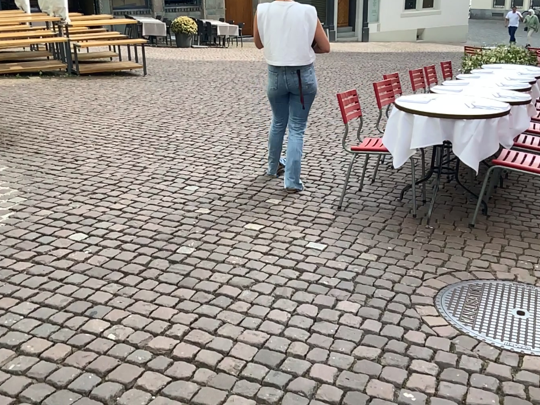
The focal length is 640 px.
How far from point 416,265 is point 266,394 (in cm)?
145

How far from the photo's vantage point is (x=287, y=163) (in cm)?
472

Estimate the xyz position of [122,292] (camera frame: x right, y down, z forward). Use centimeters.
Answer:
(-67, 41, 289)

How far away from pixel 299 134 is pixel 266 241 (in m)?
1.27

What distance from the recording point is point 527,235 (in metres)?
3.96

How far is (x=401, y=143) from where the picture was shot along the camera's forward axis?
13.2 ft

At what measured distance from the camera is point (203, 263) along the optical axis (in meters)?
3.27

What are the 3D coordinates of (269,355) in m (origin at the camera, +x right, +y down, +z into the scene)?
(0.00, 0.59, 2.46)

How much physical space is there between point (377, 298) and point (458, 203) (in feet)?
6.01

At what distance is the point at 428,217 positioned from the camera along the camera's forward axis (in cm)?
420

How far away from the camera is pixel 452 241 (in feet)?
12.4

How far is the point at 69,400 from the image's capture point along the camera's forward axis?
2.11 metres

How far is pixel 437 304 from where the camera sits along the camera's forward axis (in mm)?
2951

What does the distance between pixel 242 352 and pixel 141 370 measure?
0.40 m

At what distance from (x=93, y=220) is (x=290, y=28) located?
5.95ft

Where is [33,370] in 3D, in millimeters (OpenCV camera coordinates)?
(-844, 599, 2265)

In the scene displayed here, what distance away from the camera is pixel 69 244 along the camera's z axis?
3.40 meters
